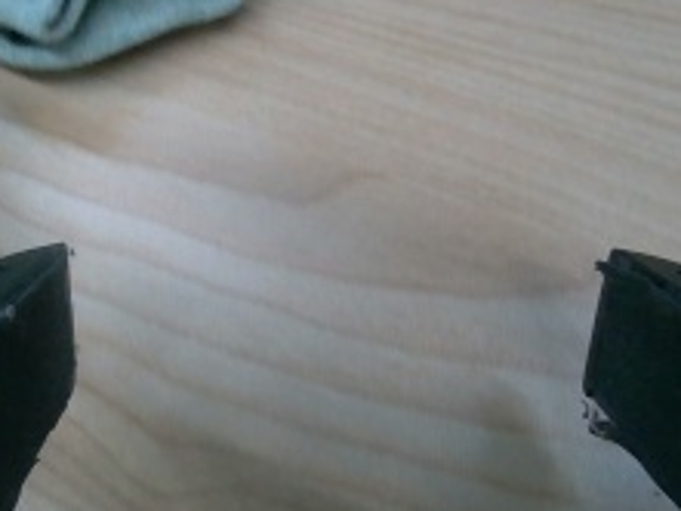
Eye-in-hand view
Does the spot at (605, 84) lie beyond 30 cm of the camera?
Answer:
No
From where this photo was taken, how far away is the spot at (660, 293)?
Answer:
The camera is separated from the spot at (660, 293) by 9 cm.
How far does the camera sit from the spot at (374, 349)?
Answer:
The distance between the lens and the spot at (374, 349) is 12 cm.
How far apart are the spot at (673, 100) and the spot at (303, 481) in real space, point to point?
Answer:
The distance separating the spot at (673, 100) and the spot at (303, 481) is roughly 11 cm.
At what distance from the camera does the spot at (673, 100) appear?
Answer:
In camera coordinates, the spot at (673, 100) has a depth of 15 cm.
which one closer to camera, the spot at (303, 481) or the spot at (235, 103)?
Answer:
From the camera's viewpoint, the closer of the spot at (303, 481) and the spot at (235, 103) is the spot at (303, 481).
Distance from camera to the spot at (269, 69): does it exceed 30 cm?
Answer:
No
